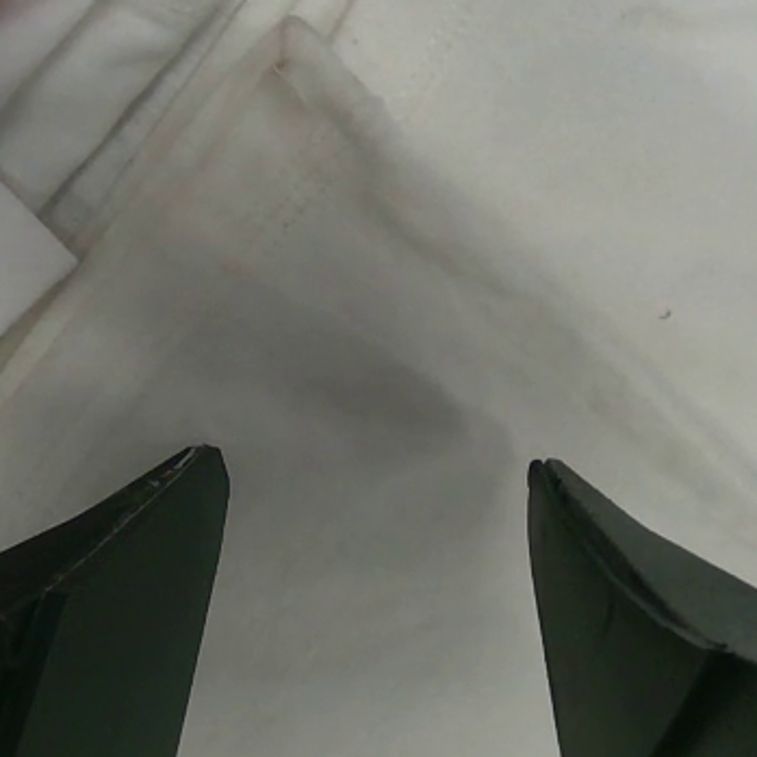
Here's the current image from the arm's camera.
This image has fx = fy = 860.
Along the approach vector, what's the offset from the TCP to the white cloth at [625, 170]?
5.7 centimetres
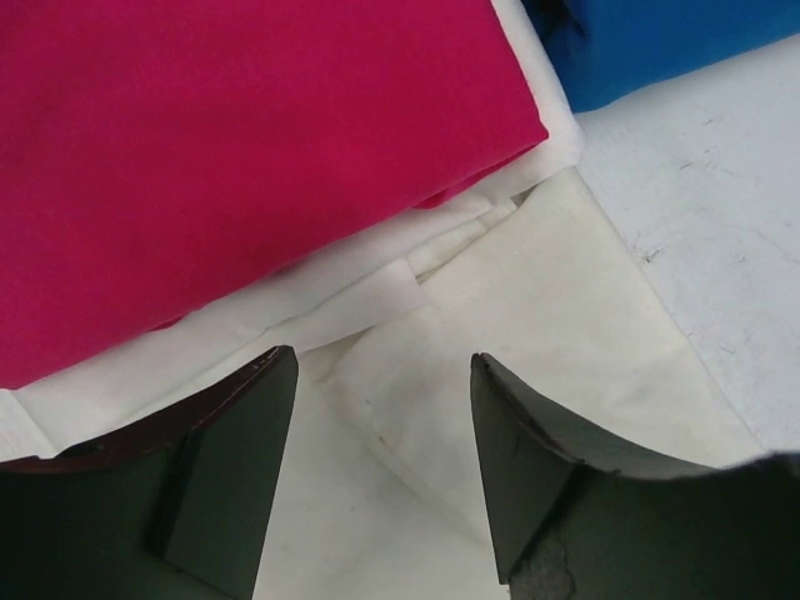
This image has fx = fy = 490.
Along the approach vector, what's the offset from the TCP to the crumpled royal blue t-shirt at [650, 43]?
8.5 centimetres
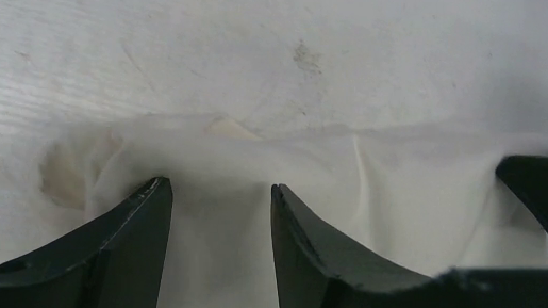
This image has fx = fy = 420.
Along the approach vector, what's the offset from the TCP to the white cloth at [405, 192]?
3.7 centimetres
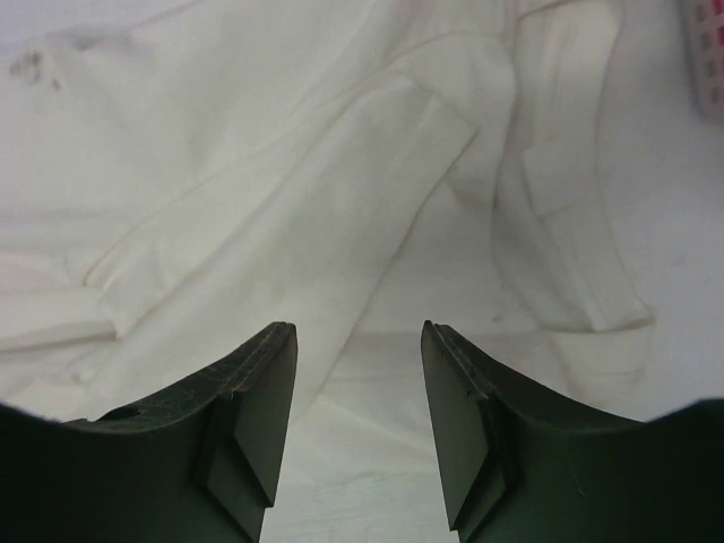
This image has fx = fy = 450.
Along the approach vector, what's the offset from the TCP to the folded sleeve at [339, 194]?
8.1 centimetres
